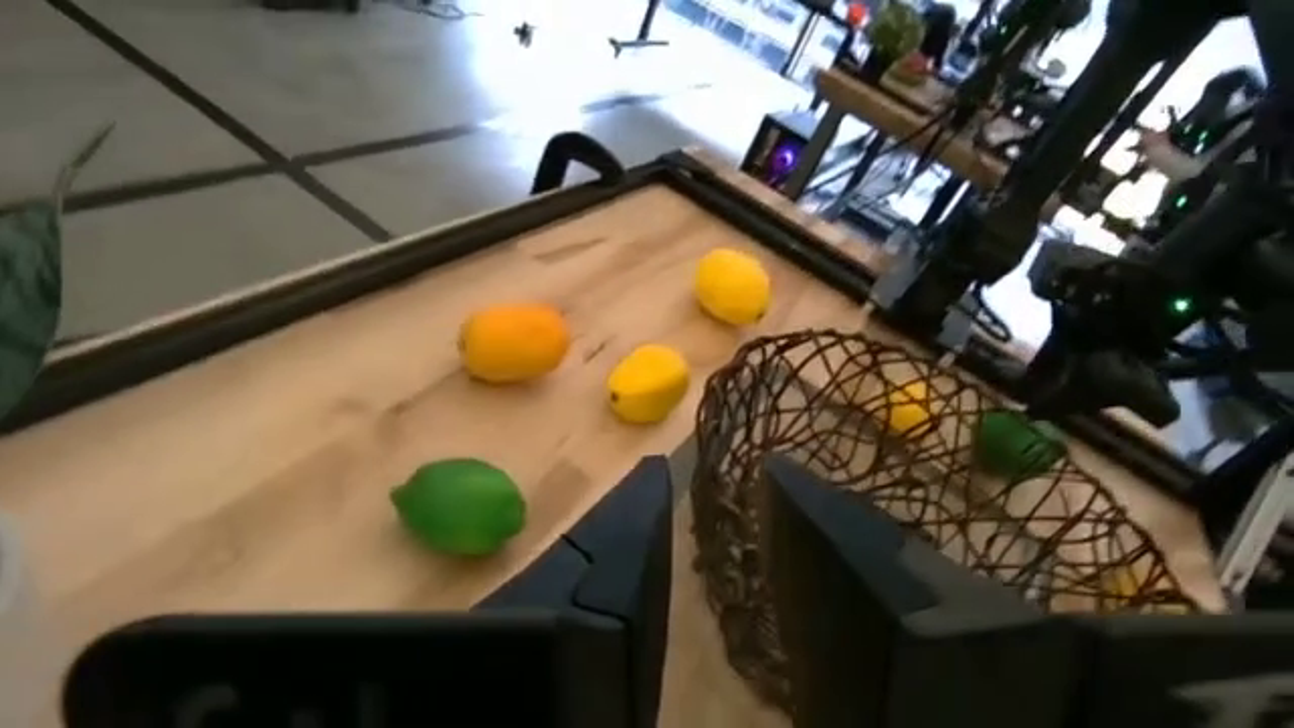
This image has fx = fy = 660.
Operator: Hey, how would you shift the yellow lemon at pixel x=734, y=290 so it ends up where the green lime at pixel x=459, y=502 is? Use the camera's left/right, up/down and forward/back.
(A) 0.176 metres right, 0.143 metres up, 0.278 metres back
(B) 0.176 metres left, 0.143 metres down, 0.278 metres back
(C) 0.176 metres right, 0.143 metres down, 0.278 metres back
(D) 0.176 metres left, 0.143 metres up, 0.278 metres back
Robot: (B)
Operator: Going from the yellow lemon at pixel x=734, y=290 to the yellow fruit at pixel x=650, y=375, what are the camera-frame left/right, up/down and forward/back distances?
(A) 0.079 metres right, 0.079 metres down, 0.135 metres back
(B) 0.079 metres right, 0.079 metres up, 0.135 metres back
(C) 0.079 metres left, 0.079 metres down, 0.135 metres back
(D) 0.079 metres left, 0.079 metres up, 0.135 metres back
Robot: (C)
Operator: Does the green lime measure more than 0.021 metres in width?
(A) Yes
(B) No
Robot: (A)
Operator: Hey, quick question: would the yellow lemon be too wide for the gripper if the fingers open to 0.049 metres?
(A) No
(B) Yes
Robot: (B)
